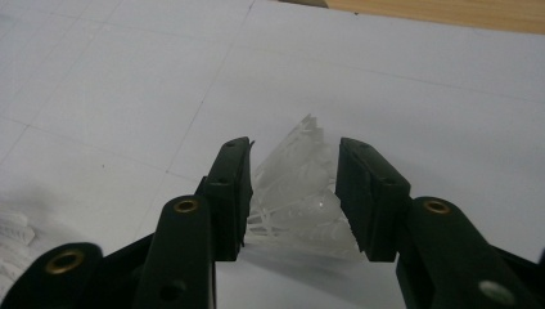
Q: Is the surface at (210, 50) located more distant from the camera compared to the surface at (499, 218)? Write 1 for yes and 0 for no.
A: 1
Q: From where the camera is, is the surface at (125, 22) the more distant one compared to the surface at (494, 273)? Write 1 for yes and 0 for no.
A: 1
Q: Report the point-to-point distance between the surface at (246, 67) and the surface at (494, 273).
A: About 17.5 centimeters.
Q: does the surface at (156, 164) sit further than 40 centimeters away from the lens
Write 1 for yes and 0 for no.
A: 0
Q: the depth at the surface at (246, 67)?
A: About 19.4 centimeters.
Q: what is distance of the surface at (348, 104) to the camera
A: About 17.1 centimeters.
